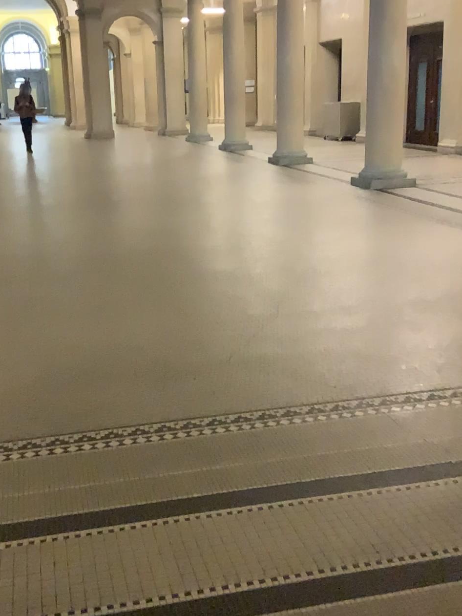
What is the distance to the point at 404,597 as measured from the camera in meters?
2.42

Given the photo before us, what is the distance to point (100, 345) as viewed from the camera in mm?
4703

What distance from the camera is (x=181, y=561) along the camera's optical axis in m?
2.61

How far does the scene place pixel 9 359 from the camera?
4480 mm

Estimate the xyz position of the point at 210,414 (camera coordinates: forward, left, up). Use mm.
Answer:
(3771, 100, -514)

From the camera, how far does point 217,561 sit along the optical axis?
2.61 meters

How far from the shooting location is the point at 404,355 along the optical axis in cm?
448

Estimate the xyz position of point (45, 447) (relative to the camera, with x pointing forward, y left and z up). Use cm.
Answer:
(345, 83, -62)

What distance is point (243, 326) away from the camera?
498 centimetres

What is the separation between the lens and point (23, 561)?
8.56 ft

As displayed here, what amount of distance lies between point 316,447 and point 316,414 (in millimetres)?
357

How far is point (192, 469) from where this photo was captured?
3236 mm

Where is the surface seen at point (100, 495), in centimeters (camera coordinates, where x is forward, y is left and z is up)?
(303, 51, -73)
